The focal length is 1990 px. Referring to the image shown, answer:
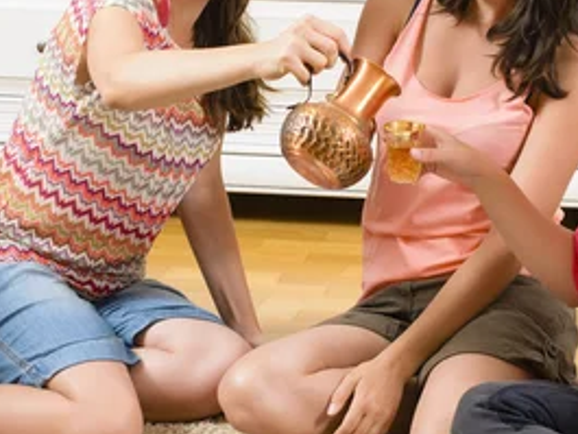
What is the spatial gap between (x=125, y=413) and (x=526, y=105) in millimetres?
628

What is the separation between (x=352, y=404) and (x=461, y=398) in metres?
0.16

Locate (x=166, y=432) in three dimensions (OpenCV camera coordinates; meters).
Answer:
(-0.16, 0.28, 2.59)

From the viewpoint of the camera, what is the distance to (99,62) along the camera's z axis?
239cm

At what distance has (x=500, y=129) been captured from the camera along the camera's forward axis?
245 cm

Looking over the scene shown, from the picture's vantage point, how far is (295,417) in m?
2.46

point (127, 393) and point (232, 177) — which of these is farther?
point (232, 177)

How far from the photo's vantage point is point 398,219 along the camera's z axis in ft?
8.38

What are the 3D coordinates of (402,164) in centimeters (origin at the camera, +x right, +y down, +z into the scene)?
(13, -6, 224)

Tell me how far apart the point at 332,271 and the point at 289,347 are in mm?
818

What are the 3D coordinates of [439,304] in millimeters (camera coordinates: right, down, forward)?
(185, 107, 2439)

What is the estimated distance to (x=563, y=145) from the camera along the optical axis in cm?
242

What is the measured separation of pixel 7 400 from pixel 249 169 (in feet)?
3.76

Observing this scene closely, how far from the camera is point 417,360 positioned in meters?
2.46

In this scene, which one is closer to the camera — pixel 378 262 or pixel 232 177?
pixel 378 262

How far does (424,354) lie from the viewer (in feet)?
8.06

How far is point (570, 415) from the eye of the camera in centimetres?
228

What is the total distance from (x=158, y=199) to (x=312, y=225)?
981mm

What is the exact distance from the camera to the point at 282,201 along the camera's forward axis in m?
3.68

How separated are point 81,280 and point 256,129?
37.5 inches
